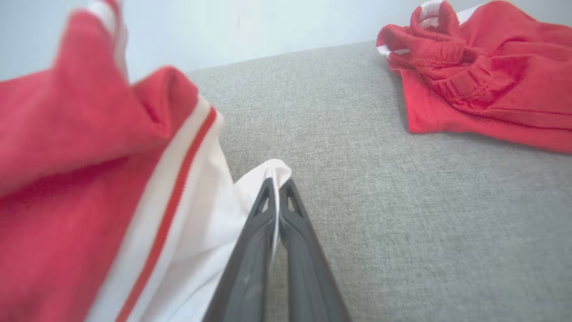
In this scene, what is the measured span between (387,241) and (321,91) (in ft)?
0.454

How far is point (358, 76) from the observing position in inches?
8.18

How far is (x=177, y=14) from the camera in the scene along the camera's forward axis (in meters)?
0.384

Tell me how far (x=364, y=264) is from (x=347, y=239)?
1.4 centimetres

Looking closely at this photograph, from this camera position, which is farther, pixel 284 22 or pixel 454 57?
pixel 284 22

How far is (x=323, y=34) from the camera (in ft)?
1.321

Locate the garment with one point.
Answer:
(196,231)

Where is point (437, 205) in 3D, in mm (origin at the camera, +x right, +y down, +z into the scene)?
(83, 25, 118)

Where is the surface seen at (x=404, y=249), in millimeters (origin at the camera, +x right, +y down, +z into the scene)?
(59, 45, 108)

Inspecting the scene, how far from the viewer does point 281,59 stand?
0.271 m

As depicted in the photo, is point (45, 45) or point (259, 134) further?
point (45, 45)

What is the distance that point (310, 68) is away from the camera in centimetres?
23.7

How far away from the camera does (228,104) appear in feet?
0.691

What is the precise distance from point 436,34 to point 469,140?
78 mm

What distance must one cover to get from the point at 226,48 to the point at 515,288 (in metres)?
0.486

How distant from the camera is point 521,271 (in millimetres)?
94

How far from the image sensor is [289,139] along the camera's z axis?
16.5cm

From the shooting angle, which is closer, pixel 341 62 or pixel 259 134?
pixel 259 134
